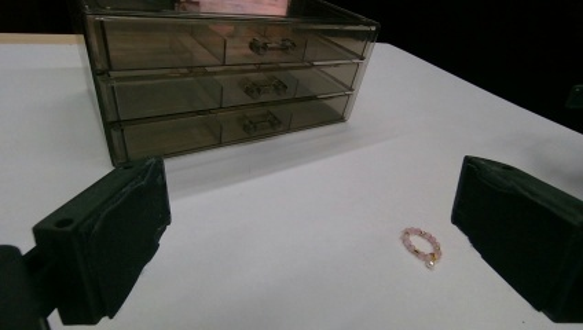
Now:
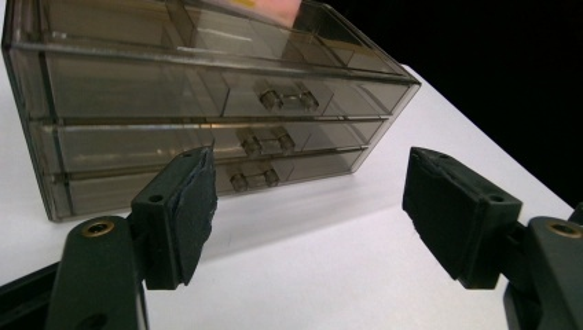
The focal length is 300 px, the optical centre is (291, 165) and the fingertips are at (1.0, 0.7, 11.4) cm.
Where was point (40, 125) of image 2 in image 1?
[103, 79]
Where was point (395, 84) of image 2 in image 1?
[355, 26]
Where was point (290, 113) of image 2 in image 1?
[277, 59]
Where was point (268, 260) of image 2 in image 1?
[282, 182]
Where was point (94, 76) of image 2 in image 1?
[134, 36]
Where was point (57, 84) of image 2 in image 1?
[112, 45]
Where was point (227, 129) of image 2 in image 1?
[230, 78]
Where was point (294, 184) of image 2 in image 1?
[296, 131]
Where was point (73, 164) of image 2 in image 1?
[125, 112]
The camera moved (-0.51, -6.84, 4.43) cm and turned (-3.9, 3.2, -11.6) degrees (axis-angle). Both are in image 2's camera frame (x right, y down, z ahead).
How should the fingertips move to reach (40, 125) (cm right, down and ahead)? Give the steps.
Match in image 1: (103, 79)
Lens distortion: small
Without the rotation = (103, 79) rotated by (3.9, -3.2, 11.6) degrees = (98, 12)
Shift in y = 12 - 125 = -113 px
Pixels from centre = 12 - 165 = -153 px
Depth = (focal length * move down - pixels from centre * move ahead) / shift = (300 * (-6.84) - (-153) * 4.43) / (-113) = (-2052 - (-677.79)) / (-113) = -1374.21 / (-113) = 12.2 cm
Right of the camera ≈ -10.4 cm
Down from the camera ≈ -1.6 cm
From the fingertips = (right, down, depth) - fingertips = (-10.4, -1.6, 12.2) - (1.0, 0.7, 11.4) = (-11.4, -2.3, 0.8) cm
Would closing now pinch that exact spot? no
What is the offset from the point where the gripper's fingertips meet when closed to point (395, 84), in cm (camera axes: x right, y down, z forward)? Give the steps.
Match in image 1: (355, 26)
Lens distortion: small
Without the rotation = (355, 26) rotated by (3.9, -3.2, 11.6) degrees = (369, 17)
Shift in y = 17 - 84 = -67 px
Pixels from centre = 17 - 165 = -148 px
Depth = (focal length * move down - pixels from centre * move ahead) / shift = (300 * (-6.84) - (-148) * 4.43) / (-67) = (-2052 - (-655.64)) / (-67) = -1396.36 / (-67) = 20.8 cm
Right of the camera = (x - centre x) * depth / focal length = (395 - 291) * 20.8 / 300 = 7.2 cm
Down from the camera = (y - centre y) * depth / focal length = (84 - 165) * 20.8 / 300 = -5.6 cm
From the fingertips = (right, down, depth) - fingertips = (7.2, -5.6, 20.8) - (1.0, 0.7, 11.4) = (6.2, -6.3, 9.4) cm
Would closing now pinch that exact spot? no
